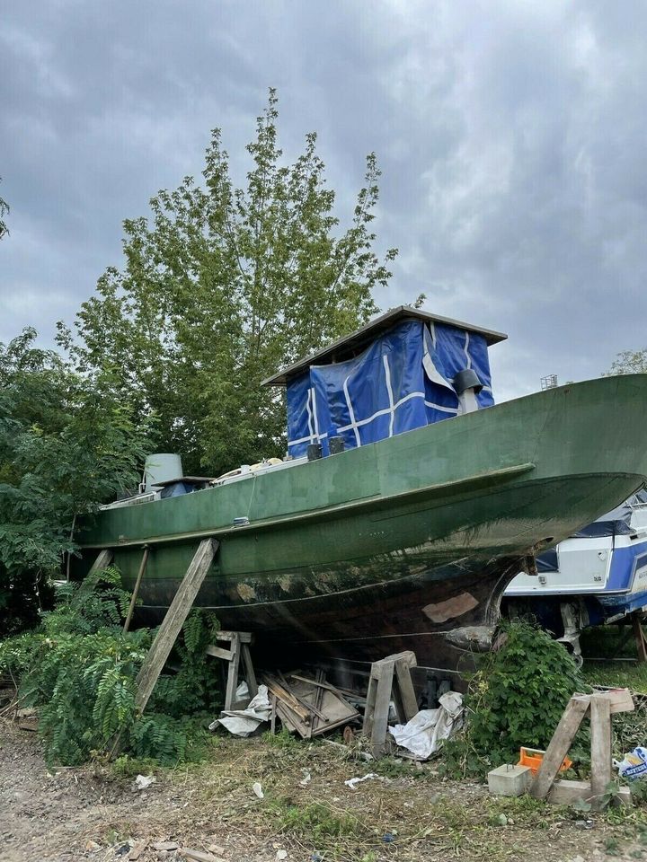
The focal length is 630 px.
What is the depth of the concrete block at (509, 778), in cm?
367.8
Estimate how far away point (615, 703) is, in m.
3.518
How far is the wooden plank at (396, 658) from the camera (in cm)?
483.0
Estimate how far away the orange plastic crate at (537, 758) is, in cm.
386.4
